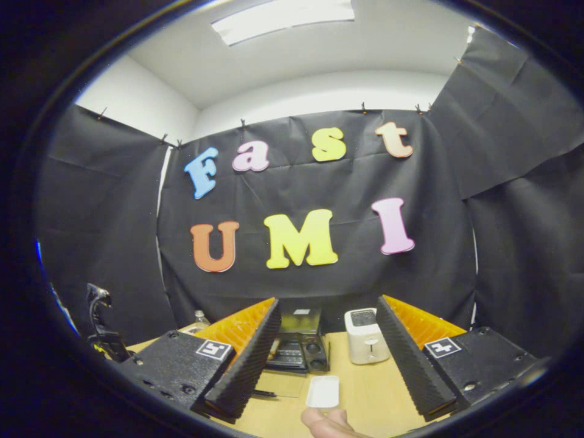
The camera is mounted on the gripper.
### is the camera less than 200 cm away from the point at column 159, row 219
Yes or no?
Yes.

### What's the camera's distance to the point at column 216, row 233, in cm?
105.8 cm.

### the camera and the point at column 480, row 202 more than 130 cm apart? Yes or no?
No.

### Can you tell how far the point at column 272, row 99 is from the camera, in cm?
Roughly 163.1 cm.

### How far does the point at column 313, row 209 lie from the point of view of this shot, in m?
0.999 m or so.

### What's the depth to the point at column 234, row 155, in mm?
Approximately 1165 mm.

